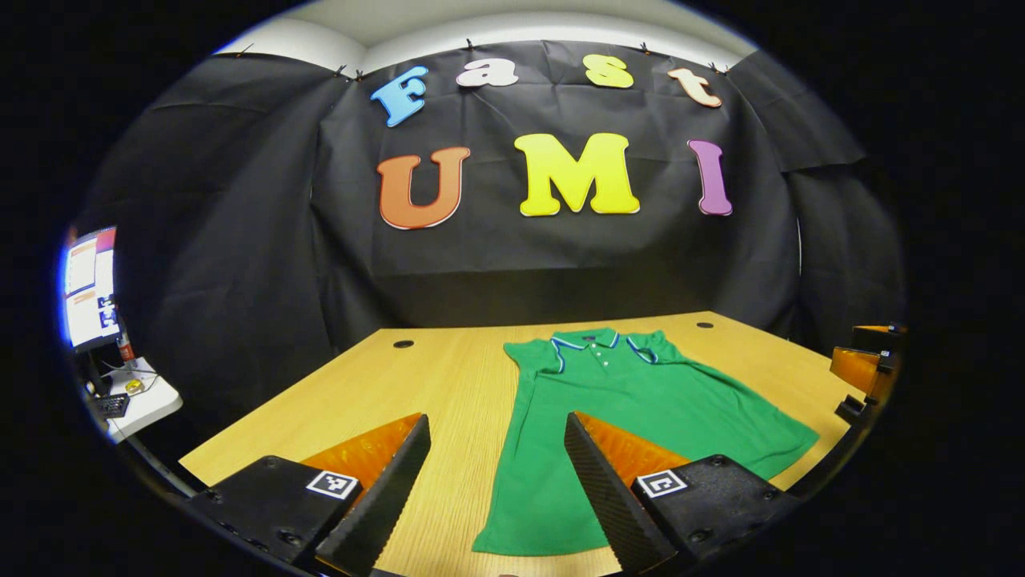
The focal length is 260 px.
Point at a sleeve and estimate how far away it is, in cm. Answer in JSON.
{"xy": [535, 355], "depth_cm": 49.1}
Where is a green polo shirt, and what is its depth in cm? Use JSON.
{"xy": [613, 375], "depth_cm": 38.5}
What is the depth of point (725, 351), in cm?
37.4
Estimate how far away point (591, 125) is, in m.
0.587
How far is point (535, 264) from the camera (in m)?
0.668
